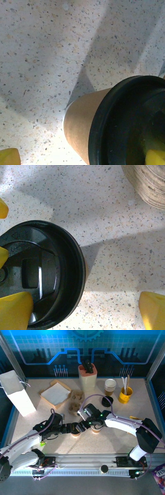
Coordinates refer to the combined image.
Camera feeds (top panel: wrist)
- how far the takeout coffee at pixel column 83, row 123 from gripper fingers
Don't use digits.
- Three centimetres
